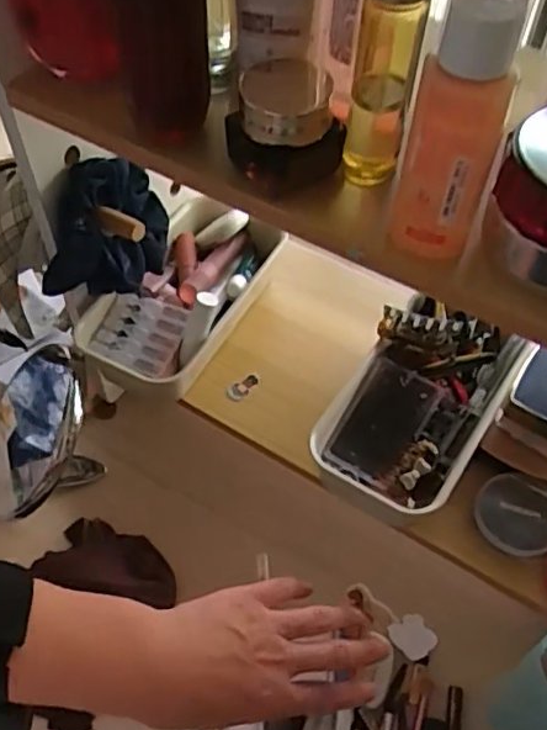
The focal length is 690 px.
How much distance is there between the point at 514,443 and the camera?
0.522 meters

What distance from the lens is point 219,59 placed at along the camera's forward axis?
1.289ft

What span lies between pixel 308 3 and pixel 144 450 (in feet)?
1.366

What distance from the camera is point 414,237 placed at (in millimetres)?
317

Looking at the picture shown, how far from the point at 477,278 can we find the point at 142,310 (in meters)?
0.308

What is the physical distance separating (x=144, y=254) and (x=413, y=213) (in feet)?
0.941

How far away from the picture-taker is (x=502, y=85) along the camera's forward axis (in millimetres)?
261

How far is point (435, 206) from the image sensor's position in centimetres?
30.0

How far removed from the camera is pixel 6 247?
1.648 ft

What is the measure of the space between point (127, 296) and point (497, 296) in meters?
0.326

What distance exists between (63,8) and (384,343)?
30.7cm

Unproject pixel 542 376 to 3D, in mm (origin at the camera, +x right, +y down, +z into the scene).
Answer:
(193, 9, 507)

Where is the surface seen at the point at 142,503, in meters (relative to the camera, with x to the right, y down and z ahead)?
(-0.122, 0.129, 0.631)

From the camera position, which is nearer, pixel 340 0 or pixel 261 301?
pixel 340 0

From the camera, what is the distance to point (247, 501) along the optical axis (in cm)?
61.8

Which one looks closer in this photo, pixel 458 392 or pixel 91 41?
pixel 91 41

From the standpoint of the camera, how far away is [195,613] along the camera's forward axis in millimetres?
385

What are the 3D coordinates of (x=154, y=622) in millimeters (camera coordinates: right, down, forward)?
(-64, 138, 361)

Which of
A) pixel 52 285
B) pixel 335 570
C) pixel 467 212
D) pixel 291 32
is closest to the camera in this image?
pixel 467 212

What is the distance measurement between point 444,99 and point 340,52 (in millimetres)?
118

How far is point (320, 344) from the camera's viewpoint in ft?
1.936

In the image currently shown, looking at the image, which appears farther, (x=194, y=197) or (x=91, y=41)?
(x=194, y=197)

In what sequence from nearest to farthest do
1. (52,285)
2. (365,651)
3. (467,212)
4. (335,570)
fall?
1. (467,212)
2. (365,651)
3. (52,285)
4. (335,570)
